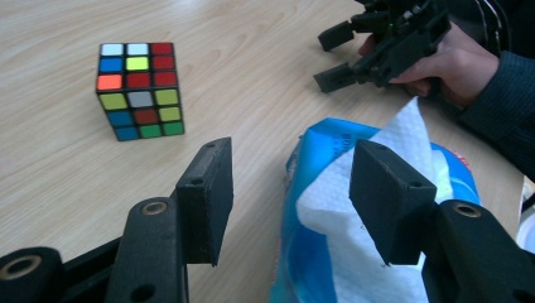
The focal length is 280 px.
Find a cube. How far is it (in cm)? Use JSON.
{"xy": [138, 87], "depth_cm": 19.4}
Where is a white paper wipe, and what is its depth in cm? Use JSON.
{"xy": [369, 280], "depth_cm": 12.6}
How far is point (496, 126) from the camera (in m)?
0.28
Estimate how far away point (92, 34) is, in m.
0.30
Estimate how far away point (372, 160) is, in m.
0.09
